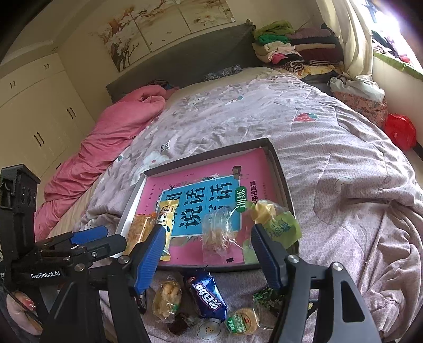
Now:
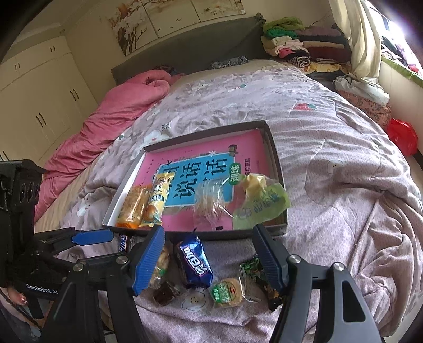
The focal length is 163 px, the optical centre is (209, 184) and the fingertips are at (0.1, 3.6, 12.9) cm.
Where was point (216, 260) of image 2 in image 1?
[229, 290]
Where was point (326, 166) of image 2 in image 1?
[334, 185]
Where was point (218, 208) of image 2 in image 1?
[227, 241]
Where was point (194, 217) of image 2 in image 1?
[204, 250]
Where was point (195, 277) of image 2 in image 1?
[209, 311]
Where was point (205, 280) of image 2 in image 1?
[220, 314]
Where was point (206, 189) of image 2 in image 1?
[213, 221]
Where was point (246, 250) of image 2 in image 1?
[258, 280]
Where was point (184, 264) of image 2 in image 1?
[197, 299]
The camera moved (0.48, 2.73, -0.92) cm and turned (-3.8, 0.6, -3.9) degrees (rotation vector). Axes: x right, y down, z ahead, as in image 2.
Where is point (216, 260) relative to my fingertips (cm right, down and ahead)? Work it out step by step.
Match in image 1: (229, 290)
Lens distortion: too large to triangulate
Depth ≈ 18.2 cm
Right of the camera ≈ 0.8 cm
Down from the camera ≈ 9.2 cm
From the fingertips = (right, down, depth) - fingertips = (0.8, 9.2, 18.2) - (0.1, 3.6, 12.9) = (0.7, 5.6, 5.3) cm
Between the fingers? no
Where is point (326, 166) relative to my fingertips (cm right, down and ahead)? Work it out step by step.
Match in image 1: (334, 185)
Lens distortion: too large to triangulate
Depth ≈ 19.2 cm
Right of the camera ≈ 17.1 cm
Down from the camera ≈ -2.6 cm
From the fingertips = (right, down, depth) - fingertips = (17.1, -2.6, 19.2) - (0.1, 3.6, 12.9) = (17.0, -6.2, 6.3) cm
Between the fingers? no
